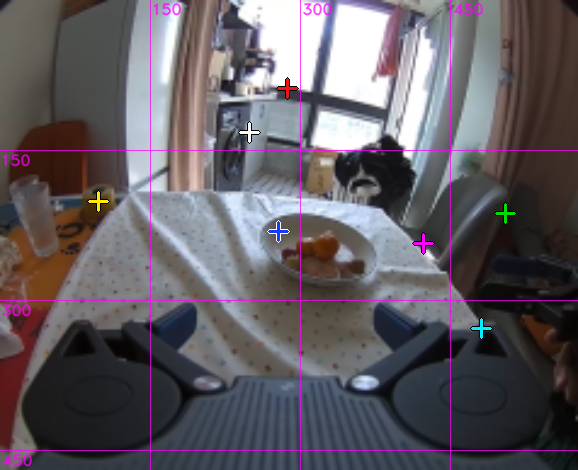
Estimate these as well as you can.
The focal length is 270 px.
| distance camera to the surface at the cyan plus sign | 0.07 m |
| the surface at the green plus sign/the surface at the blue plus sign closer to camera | The surface at the blue plus sign |
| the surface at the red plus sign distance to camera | 2.65 m |
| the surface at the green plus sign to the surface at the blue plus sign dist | 1.41 m |
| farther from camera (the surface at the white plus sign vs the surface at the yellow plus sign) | The surface at the white plus sign |
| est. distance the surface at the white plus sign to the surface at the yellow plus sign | 2.01 m |
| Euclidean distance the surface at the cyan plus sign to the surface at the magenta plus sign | 1.35 m |
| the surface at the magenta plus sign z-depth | 1.27 m |
